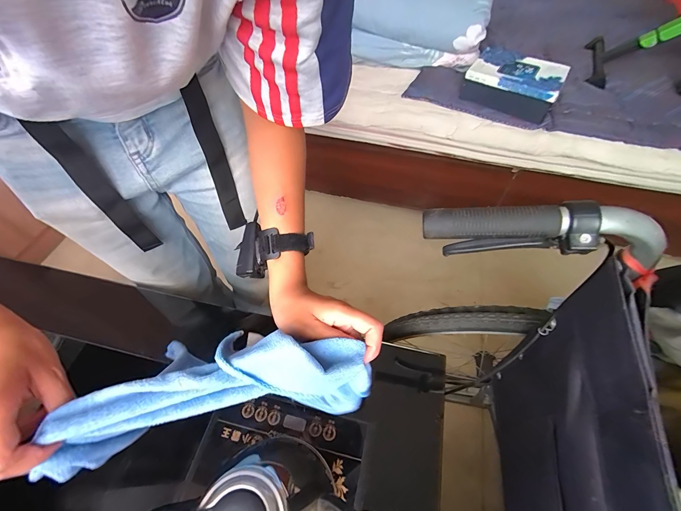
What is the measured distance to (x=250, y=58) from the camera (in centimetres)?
25.6

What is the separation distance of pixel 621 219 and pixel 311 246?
0.277 meters

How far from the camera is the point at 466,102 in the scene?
37.40 inches

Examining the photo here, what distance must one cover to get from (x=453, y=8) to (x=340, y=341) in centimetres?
124.1

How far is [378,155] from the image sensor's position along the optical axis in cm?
122.5

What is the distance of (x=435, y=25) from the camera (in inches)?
41.11

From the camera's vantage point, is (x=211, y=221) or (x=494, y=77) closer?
(x=211, y=221)

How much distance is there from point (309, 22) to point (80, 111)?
18.9 cm

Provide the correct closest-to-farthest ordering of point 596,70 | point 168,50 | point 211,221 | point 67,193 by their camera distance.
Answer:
point 168,50
point 67,193
point 211,221
point 596,70

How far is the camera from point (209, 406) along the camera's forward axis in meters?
0.269

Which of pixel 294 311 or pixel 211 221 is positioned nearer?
pixel 294 311

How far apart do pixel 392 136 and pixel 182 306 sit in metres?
0.793

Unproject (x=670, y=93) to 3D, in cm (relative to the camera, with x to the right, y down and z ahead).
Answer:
(116.4, -57.1, 105.5)

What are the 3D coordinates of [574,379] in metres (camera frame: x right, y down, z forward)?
(0.230, 0.121, 0.293)

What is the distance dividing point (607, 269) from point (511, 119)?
0.823 m

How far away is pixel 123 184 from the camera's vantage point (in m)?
0.415

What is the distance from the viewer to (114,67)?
0.639ft

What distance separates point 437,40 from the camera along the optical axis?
40.99 inches

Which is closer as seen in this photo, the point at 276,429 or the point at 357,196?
the point at 276,429

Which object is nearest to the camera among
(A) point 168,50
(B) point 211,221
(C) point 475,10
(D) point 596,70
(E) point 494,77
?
(A) point 168,50

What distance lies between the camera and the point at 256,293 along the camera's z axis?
689mm

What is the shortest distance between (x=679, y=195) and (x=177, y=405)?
136.0cm

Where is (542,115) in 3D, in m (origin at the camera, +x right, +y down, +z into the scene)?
(0.587, -0.408, 0.870)
